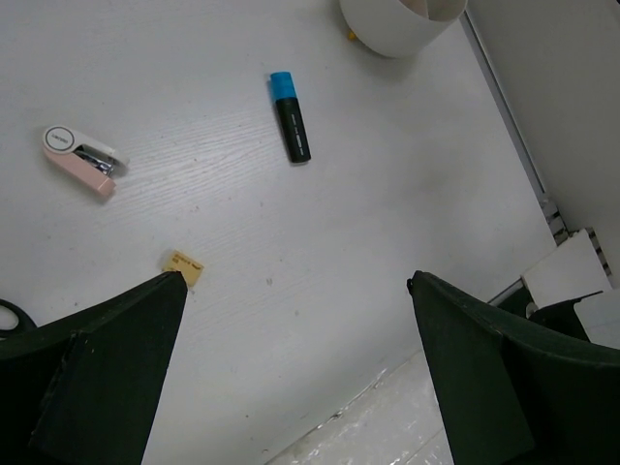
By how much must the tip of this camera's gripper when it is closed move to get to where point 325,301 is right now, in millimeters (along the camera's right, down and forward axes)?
(20, 55, 274)

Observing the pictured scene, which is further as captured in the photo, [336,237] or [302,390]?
[336,237]

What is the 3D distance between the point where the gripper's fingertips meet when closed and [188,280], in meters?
0.237

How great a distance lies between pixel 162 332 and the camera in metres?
0.129

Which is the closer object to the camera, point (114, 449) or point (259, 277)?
point (114, 449)

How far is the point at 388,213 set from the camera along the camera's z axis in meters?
0.481

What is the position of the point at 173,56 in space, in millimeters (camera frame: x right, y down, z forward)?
(-147, -192, 398)

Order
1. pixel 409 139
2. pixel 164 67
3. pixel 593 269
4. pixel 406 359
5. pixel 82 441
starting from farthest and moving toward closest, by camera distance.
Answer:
1. pixel 593 269
2. pixel 409 139
3. pixel 406 359
4. pixel 164 67
5. pixel 82 441

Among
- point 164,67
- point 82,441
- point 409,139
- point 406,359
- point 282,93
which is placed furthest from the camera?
point 409,139

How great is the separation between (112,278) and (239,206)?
0.139 meters

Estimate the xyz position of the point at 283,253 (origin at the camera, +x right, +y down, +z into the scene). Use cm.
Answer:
(-3.2, 1.7, 41.3)

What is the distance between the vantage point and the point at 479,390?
92 mm

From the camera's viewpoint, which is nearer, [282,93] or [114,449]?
[114,449]

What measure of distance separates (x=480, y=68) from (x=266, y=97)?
0.383 meters

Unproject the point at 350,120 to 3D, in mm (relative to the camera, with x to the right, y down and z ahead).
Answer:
(48, -149, 480)

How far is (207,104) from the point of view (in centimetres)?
40.5

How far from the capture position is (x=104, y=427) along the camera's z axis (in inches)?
3.69

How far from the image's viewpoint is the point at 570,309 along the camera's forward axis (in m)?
0.383

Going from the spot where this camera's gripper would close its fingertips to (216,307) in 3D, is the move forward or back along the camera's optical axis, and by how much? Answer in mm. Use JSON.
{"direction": "forward", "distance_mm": 225}

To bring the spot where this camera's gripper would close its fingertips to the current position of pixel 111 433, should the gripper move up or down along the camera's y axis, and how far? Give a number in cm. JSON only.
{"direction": "down", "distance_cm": 3.4}

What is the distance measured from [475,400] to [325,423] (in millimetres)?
343

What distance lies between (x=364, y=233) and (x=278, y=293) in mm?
131

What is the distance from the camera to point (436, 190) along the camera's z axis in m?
0.522

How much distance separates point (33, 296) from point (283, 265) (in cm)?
22.5

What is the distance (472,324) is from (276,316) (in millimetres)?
319

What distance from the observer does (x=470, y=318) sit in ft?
0.316

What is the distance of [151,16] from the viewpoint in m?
0.395
